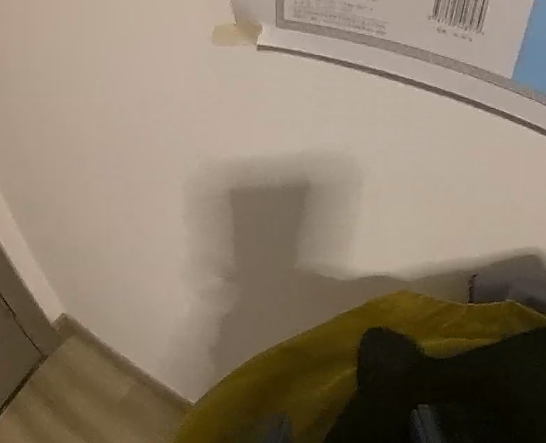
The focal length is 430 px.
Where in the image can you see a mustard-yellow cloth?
(276, 378)

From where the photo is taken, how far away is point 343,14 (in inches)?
8.26

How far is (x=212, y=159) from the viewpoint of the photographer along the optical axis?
0.338 metres

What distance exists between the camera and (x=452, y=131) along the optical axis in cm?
21.2

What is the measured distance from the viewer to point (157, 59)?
0.308 m

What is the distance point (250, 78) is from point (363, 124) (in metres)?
0.083

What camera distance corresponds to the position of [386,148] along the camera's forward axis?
24.3cm

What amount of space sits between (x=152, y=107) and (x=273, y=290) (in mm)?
205

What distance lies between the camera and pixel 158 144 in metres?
0.367

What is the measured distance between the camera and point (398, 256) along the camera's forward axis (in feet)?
0.943

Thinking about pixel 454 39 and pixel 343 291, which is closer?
pixel 454 39

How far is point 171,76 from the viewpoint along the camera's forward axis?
0.309m

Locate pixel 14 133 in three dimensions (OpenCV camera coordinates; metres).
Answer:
(-0.388, -0.149, 0.548)

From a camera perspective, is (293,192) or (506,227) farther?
(293,192)

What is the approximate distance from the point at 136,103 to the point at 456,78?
263 mm

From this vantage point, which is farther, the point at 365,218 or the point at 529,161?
the point at 365,218

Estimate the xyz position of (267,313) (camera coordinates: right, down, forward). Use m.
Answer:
(-0.006, 0.097, 0.444)

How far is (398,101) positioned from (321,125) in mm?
55
